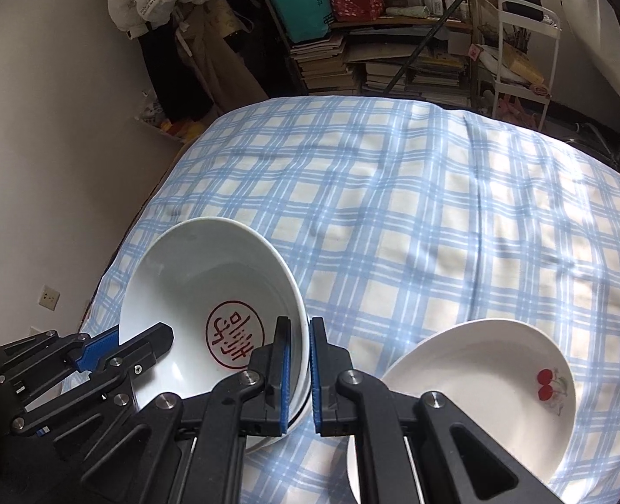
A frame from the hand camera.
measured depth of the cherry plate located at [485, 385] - 162 millimeters.
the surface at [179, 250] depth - 140 millimeters.
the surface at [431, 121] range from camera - 310 millimeters.
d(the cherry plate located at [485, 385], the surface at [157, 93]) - 1213 millimeters.
